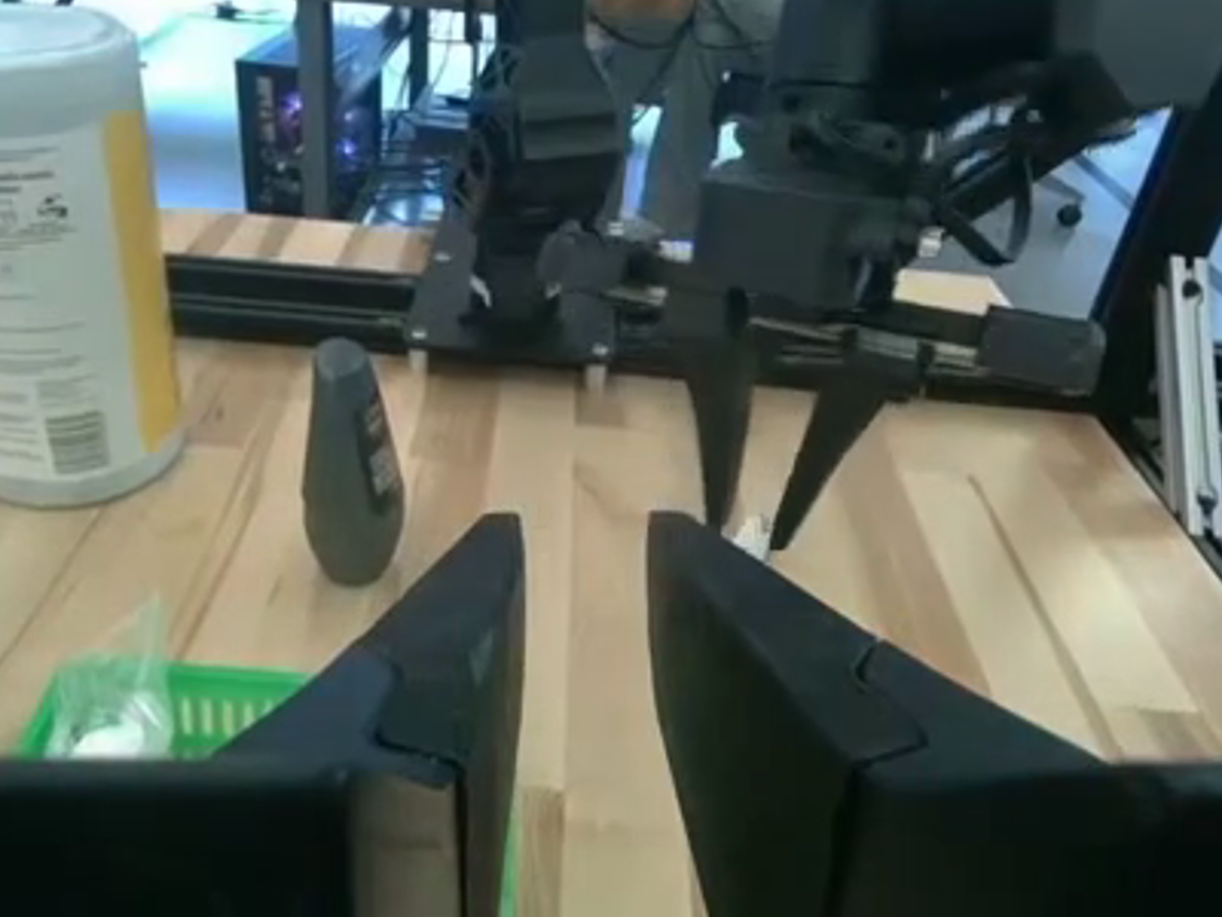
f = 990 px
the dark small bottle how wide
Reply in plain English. About 3.7cm, judging by the image.
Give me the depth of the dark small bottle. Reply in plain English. Its depth is about 41.3cm.
